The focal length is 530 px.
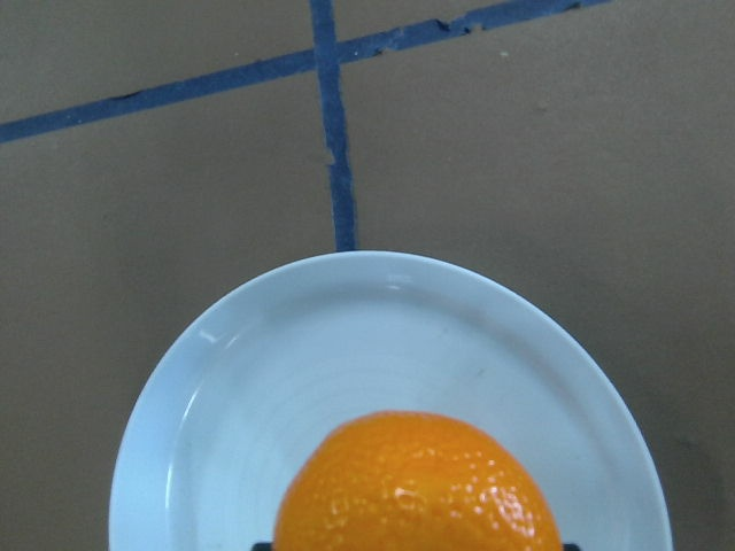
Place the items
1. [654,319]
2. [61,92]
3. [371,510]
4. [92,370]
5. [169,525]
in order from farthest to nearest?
[61,92] > [92,370] > [169,525] > [654,319] > [371,510]

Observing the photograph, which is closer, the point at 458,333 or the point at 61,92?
the point at 458,333

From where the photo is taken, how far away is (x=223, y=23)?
0.24 meters

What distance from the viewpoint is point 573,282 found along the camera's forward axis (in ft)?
0.62

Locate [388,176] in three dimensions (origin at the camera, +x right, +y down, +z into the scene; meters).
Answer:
(0.008, -0.039, 0.211)

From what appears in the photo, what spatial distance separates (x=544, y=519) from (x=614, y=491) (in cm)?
2.7

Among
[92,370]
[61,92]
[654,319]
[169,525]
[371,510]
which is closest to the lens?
[371,510]

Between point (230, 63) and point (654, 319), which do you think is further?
point (230, 63)

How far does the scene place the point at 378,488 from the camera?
153mm

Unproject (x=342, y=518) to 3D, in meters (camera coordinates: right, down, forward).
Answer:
(-0.007, 0.069, 0.150)

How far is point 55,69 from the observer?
0.839 feet

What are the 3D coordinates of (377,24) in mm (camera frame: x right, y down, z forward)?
(3, -103, 220)

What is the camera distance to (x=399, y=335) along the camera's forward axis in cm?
19.5

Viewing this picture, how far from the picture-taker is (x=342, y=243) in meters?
0.21

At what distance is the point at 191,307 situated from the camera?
223 millimetres

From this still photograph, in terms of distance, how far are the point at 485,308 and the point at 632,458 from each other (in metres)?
0.06

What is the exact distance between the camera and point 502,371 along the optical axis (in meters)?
0.19

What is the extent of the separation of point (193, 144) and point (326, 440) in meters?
0.14

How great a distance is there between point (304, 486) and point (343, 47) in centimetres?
17.1

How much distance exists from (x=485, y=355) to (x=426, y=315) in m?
0.03

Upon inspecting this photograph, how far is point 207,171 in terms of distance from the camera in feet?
0.75

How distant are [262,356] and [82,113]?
0.488 ft
